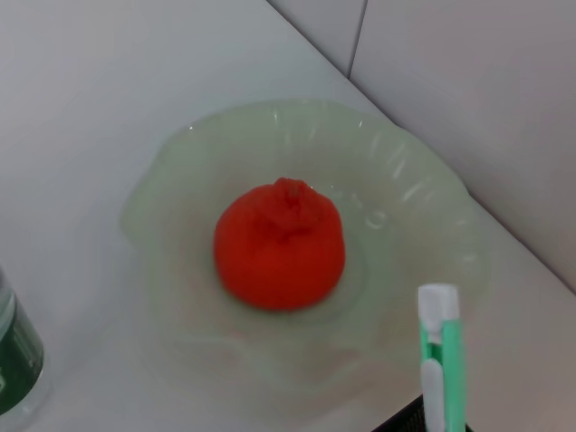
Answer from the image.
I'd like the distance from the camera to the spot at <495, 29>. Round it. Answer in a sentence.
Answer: Along the camera's viewing axis, the spot at <495, 29> is 15 inches out.
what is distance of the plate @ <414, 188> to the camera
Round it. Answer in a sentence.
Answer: The plate @ <414, 188> sits 15 inches from the camera.
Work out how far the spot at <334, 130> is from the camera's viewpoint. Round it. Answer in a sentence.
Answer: Relative to the camera, the spot at <334, 130> sits at a depth of 16 inches.
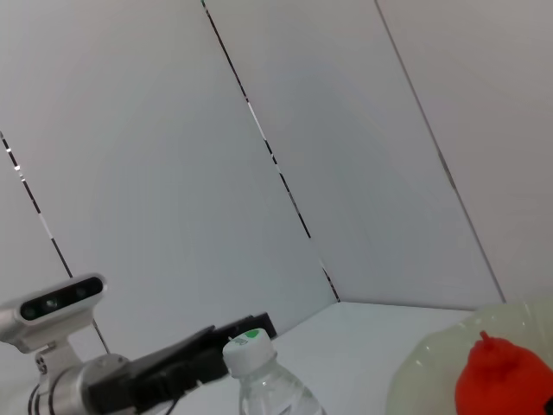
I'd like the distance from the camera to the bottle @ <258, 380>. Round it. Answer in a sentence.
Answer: Along the camera's viewing axis, the bottle @ <258, 380> is 14 inches out.
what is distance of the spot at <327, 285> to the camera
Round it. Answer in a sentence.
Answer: The spot at <327, 285> sits 40 inches from the camera.
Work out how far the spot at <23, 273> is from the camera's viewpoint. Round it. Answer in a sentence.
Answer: Relative to the camera, the spot at <23, 273> sits at a depth of 32 inches.
